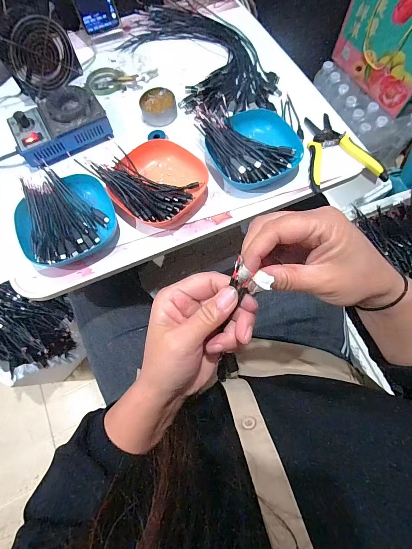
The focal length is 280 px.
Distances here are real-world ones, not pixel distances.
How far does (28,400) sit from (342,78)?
1.407 meters

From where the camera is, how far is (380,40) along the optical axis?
78.1 centimetres

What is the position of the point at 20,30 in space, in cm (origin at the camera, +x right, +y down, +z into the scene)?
(-30.7, -40.3, 46.8)

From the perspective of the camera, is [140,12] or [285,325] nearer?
[285,325]

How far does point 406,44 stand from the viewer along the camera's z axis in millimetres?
732

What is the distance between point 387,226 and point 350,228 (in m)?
0.549

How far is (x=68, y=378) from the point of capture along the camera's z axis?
84.1cm

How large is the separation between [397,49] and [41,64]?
2.851 feet

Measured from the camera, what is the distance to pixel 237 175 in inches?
17.19

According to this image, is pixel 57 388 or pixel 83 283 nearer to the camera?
pixel 83 283

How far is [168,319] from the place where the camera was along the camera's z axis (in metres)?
0.226

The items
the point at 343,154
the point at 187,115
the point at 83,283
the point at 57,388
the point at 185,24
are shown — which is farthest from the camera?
the point at 57,388

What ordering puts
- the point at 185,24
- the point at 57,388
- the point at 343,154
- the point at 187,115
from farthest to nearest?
the point at 57,388
the point at 185,24
the point at 187,115
the point at 343,154

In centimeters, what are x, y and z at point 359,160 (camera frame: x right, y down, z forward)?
(24.7, -18.3, 45.6)

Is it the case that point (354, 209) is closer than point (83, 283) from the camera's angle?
No

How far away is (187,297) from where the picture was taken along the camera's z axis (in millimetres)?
231

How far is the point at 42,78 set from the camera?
535 mm

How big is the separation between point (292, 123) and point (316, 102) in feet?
0.229

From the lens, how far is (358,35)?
2.712 feet

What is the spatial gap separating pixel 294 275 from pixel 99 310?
37.9cm

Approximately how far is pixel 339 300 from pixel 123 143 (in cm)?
44.8

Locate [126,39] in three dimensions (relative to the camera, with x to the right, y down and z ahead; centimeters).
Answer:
(-16.6, -49.1, 59.1)

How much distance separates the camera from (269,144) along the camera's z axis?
46.3 centimetres
